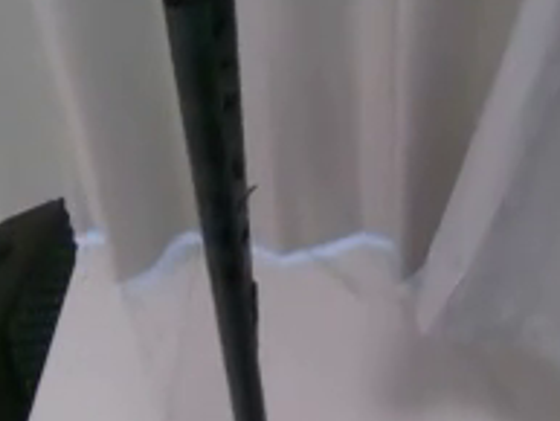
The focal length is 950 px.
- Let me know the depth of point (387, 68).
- 1.21m.
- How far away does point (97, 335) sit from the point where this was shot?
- 1.32m.
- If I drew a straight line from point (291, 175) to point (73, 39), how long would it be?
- 0.35m.
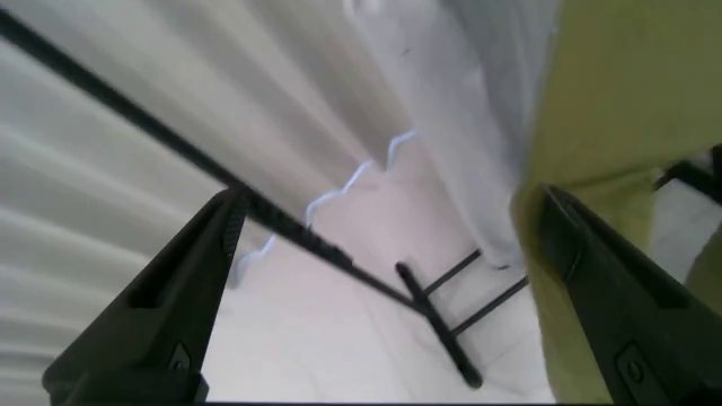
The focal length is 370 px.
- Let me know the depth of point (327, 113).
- 1.16m.
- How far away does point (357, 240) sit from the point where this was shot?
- 1.31m.
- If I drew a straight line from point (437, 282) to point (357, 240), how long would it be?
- 0.34m.
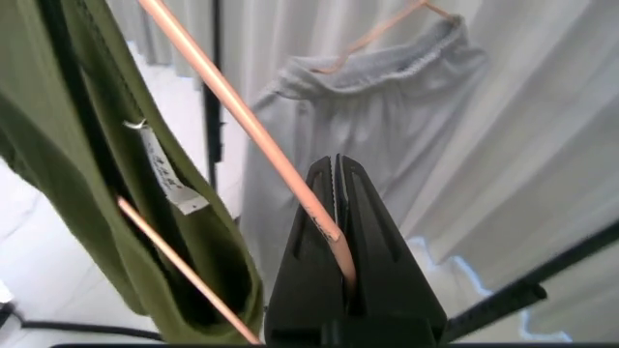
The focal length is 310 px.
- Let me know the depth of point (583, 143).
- 0.82m.
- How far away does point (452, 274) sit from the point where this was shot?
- 1.31m.
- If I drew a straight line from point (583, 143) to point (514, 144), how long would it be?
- 0.16m.
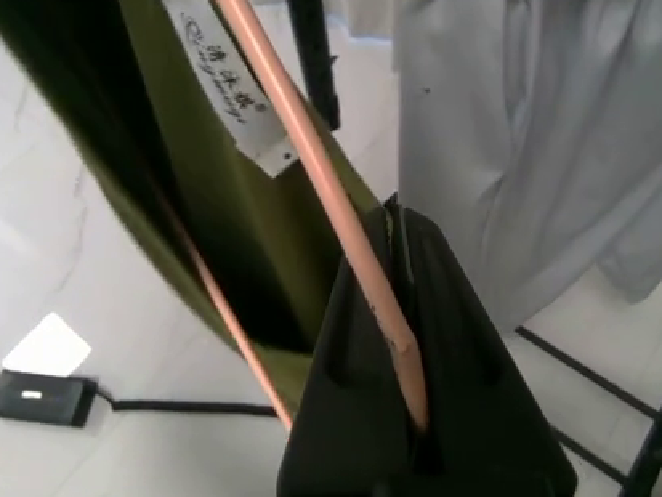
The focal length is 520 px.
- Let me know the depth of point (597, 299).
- 1.09m.
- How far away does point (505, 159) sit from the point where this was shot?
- 0.42m.
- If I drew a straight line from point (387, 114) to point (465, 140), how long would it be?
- 1.05m.
